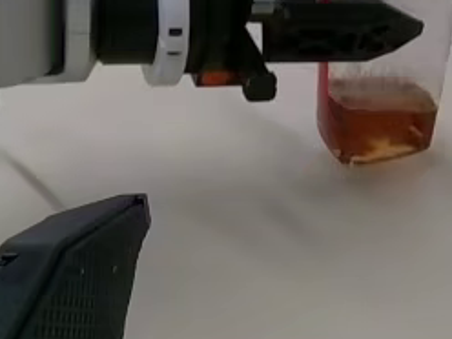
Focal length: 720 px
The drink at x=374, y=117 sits 36.6 cm from the camera.
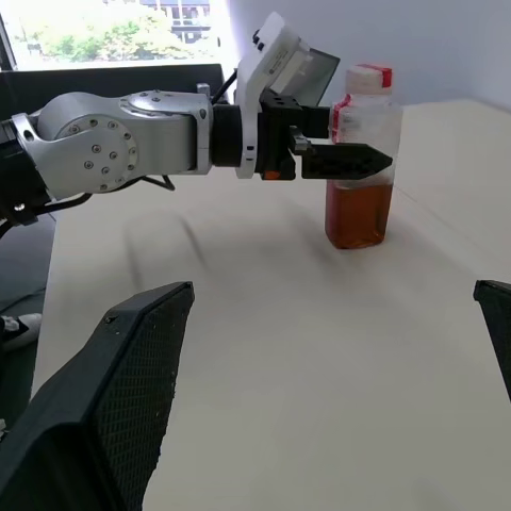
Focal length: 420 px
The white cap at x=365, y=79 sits 32.4 cm from the camera.
